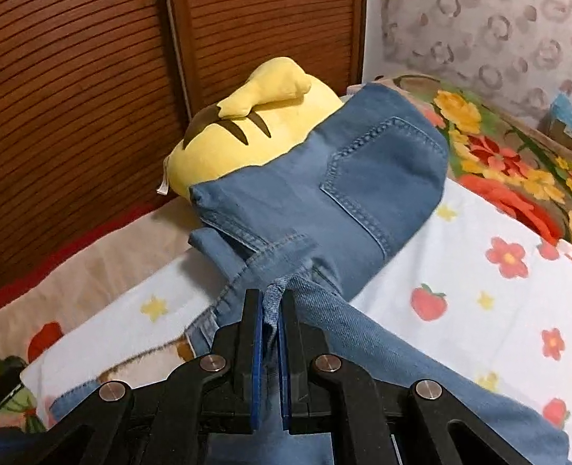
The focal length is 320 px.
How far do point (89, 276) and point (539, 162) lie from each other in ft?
4.183

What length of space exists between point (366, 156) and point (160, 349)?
0.255 metres

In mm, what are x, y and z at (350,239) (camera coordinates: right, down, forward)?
(52, 6, 264)

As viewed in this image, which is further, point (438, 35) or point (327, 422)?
point (438, 35)

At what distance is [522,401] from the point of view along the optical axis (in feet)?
0.627

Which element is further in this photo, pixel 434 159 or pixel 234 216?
pixel 434 159

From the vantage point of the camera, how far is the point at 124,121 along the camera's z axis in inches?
24.06

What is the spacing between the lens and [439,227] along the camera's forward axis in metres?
0.307

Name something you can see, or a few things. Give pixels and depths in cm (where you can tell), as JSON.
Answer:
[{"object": "small box", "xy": [571, 127]}, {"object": "slatted wooden wardrobe", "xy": [33, 42], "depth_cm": 37.4}, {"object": "flowered blanket", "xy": [533, 174], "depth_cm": 78.9}, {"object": "strawberry-print sheet", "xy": [533, 306], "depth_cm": 24.5}, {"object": "pants", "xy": [338, 195], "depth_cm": 29.6}]

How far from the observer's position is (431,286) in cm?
26.9

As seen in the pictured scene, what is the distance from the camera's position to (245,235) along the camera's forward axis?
0.826 ft

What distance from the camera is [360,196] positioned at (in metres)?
0.296

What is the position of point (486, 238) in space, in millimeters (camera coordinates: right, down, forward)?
(207, 8, 296)

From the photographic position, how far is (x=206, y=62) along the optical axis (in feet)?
2.132

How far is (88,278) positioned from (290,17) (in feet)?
2.601

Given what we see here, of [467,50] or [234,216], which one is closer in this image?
[234,216]

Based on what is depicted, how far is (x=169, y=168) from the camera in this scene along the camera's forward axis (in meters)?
0.542

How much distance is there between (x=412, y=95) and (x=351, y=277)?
0.991 m
